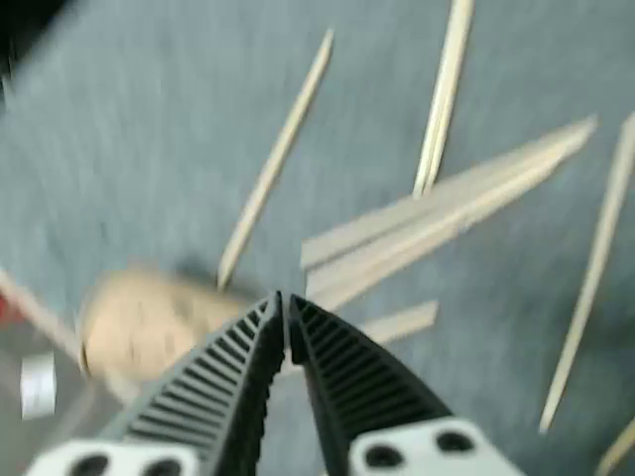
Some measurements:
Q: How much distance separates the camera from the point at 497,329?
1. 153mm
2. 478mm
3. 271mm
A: 3. 271mm
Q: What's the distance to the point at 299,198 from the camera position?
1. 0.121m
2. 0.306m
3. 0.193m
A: 2. 0.306m
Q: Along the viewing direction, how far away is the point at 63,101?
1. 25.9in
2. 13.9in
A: 2. 13.9in
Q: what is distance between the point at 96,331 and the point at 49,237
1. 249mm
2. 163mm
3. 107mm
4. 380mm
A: 3. 107mm
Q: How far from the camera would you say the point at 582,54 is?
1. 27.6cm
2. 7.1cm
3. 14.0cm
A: 1. 27.6cm
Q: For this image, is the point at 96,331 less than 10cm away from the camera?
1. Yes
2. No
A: 2. No
